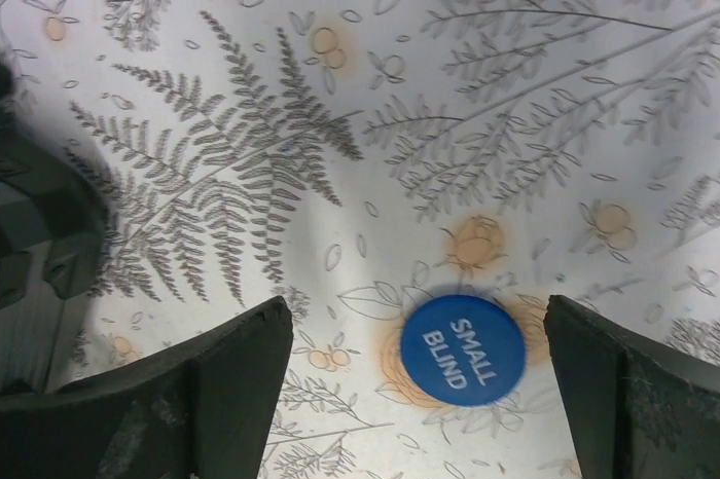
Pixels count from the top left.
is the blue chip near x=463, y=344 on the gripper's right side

yes

